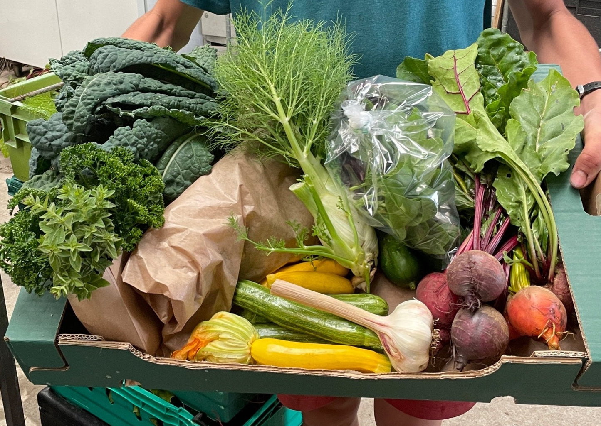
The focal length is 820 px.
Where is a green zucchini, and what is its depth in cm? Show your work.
Pixel: (348, 299)
Edges: (238, 314), (384, 301)
Size in pixels = √((384 - 238)² + (314 - 301)²) = 147 px
Actual size ≈ 17.2 cm
Distance = focal length · actual size / size in pixels = 820 · 17.2 / 147 = 95.9 cm
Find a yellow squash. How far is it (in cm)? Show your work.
Pixel: (318, 356)
Edges: (251, 350), (390, 363)
Size in pixels = √((390 - 251)² + (363 - 350)²) = 140 px
Actual size ≈ 15.5 cm
Distance = focal length · actual size / size in pixels = 820 · 15.5 / 140 = 90.8 cm
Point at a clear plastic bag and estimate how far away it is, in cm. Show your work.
Pixel: (398, 160)
Edges: (367, 79), (436, 257)
Size in pixels = √((436 - 367)² + (257 - 79)²) = 191 px
Actual size ≈ 22.7 cm
Distance = focal length · actual size / size in pixels = 820 · 22.7 / 191 = 97.5 cm
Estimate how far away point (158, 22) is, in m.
1.212
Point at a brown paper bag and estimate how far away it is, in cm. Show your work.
Pixel: (211, 245)
Edges: (155, 311), (283, 164)
Size in pixels = √((283 - 155)² + (311 - 164)²) = 195 px
Actual size ≈ 22.4 cm
Distance = focal length · actual size / size in pixels = 820 · 22.4 / 195 = 94.2 cm
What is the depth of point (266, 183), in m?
1.004
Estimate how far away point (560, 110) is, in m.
1.010
